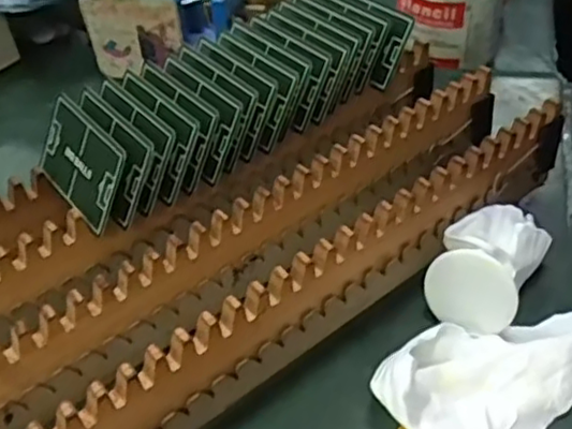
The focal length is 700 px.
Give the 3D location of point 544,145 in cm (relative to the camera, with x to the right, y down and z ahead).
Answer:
(16.2, -4.3, 42.9)

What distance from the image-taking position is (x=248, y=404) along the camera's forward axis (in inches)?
14.94

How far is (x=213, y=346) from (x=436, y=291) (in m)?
0.143

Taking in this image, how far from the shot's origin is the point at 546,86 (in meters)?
0.569

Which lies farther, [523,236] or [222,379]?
[523,236]

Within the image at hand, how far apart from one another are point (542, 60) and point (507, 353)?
373 mm

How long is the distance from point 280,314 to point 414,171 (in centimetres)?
15.6

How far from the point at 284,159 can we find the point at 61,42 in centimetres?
34.8

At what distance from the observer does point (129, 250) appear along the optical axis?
0.407 metres

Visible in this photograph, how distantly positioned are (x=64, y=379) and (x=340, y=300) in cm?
14.5

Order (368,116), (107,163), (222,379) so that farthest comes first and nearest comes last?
(368,116)
(107,163)
(222,379)

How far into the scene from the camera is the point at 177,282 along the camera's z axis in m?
0.370

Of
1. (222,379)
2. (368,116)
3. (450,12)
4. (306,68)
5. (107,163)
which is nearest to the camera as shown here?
(222,379)

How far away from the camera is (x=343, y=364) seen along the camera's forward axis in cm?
39.2

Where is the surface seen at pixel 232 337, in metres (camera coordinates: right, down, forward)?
(-0.025, 0.058, 0.331)

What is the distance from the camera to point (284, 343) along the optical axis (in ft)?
1.185

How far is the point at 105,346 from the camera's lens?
1.178 ft

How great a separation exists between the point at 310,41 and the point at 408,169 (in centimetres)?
10.4

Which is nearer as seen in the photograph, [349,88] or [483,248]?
[483,248]

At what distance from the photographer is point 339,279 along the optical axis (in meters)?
0.367

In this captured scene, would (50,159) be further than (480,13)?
No

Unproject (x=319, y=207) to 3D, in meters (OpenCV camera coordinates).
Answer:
(0.020, -0.004, 0.413)

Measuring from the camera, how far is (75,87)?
0.616 metres
